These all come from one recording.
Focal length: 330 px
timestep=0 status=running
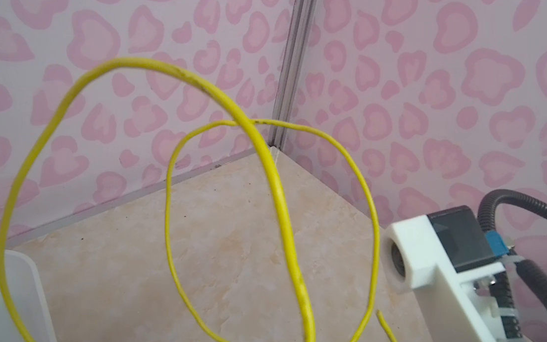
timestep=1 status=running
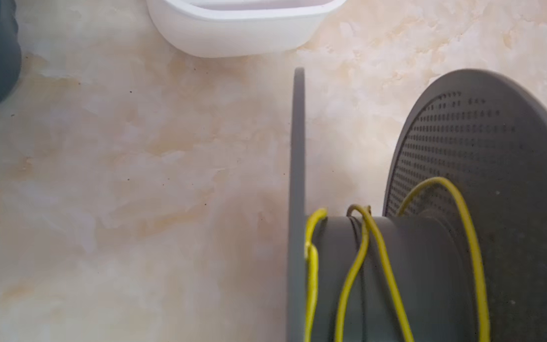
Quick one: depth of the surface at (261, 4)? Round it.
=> 0.31 m
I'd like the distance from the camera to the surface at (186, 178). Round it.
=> 0.25 m
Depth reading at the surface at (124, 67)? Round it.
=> 0.26 m
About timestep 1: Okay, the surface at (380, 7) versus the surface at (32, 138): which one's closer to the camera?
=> the surface at (32, 138)
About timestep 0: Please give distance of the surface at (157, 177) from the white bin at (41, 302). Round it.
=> 0.33 m
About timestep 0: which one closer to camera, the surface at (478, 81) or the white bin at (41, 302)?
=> the white bin at (41, 302)
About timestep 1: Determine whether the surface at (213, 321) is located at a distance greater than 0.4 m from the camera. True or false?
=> false
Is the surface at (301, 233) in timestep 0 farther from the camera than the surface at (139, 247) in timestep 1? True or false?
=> true
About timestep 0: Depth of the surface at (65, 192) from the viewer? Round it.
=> 0.55 m
